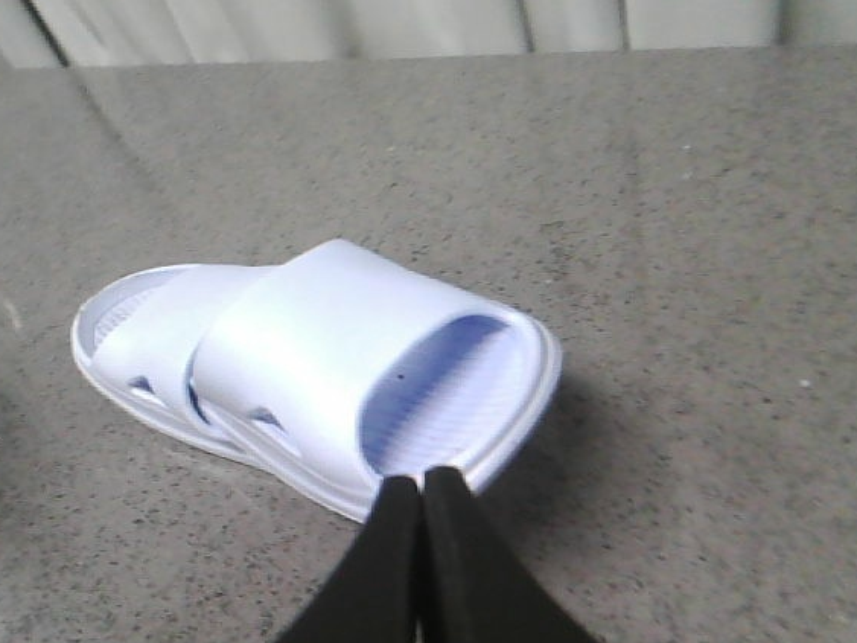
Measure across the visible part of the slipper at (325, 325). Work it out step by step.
Actual size ≈ 9.2 cm
Endpoints: (268, 469), (357, 247)
Size in the image = √((357 - 268)² + (469 - 247)²) = 239 px
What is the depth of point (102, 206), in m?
0.588
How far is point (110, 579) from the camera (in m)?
0.327
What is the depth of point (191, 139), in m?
0.630
